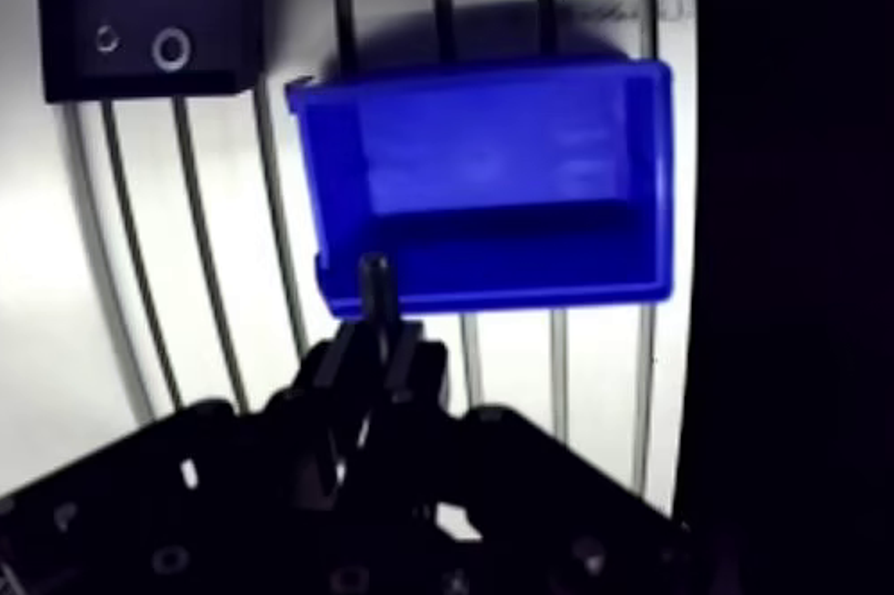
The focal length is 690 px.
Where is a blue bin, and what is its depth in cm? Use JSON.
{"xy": [489, 169], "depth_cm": 34.7}
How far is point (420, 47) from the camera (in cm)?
32.6
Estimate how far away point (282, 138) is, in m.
0.343
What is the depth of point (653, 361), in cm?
39.0
